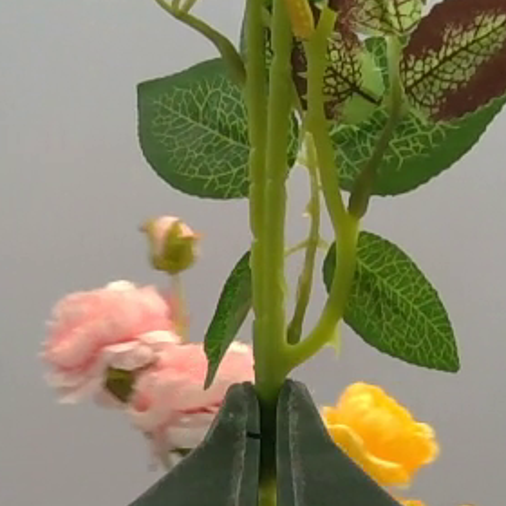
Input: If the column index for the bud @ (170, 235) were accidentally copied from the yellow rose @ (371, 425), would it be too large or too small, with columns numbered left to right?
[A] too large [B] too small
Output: A
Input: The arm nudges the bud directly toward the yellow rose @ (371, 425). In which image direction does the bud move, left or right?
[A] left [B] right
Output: B
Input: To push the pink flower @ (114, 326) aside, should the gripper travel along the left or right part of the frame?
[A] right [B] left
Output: B
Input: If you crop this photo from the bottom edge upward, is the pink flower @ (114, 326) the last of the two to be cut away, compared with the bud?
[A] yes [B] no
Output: B
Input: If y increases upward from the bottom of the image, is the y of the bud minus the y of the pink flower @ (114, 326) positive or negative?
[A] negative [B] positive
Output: B
